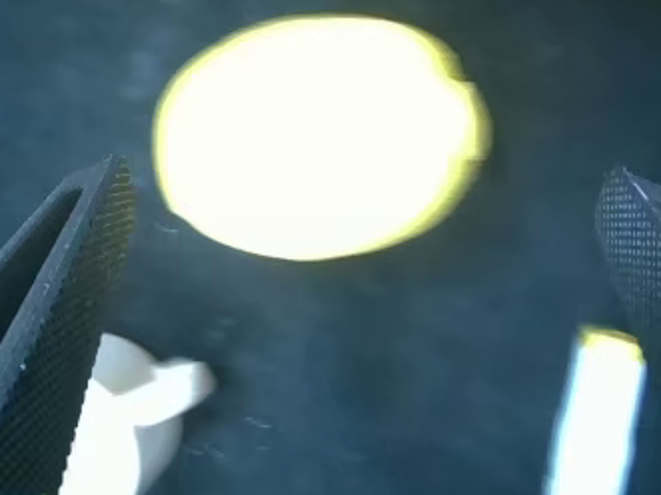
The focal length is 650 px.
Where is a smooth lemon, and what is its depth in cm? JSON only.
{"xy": [320, 136], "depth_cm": 14.8}
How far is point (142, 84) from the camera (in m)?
0.21
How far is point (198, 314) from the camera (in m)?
0.21
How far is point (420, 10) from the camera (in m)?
0.19
